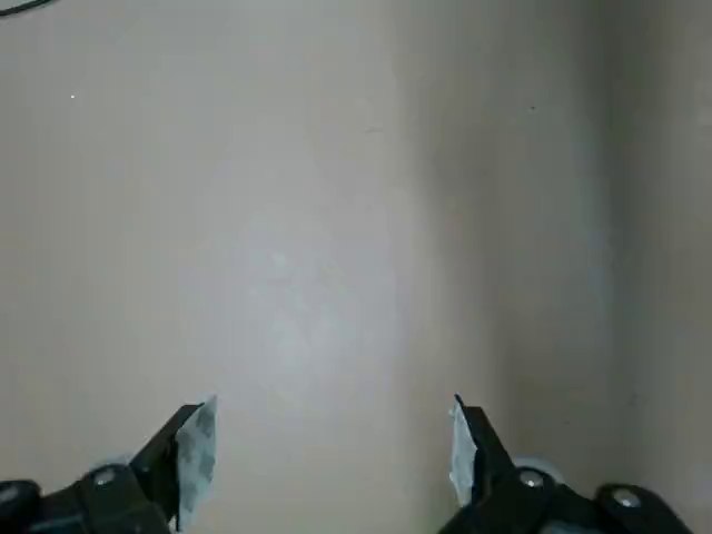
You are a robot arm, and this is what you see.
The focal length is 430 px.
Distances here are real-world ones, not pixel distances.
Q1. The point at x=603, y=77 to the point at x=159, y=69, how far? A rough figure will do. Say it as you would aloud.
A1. fifty-one centimetres

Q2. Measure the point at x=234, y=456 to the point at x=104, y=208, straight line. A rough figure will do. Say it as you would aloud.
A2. thirty-eight centimetres

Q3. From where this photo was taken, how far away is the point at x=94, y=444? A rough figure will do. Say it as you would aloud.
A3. sixty-two centimetres

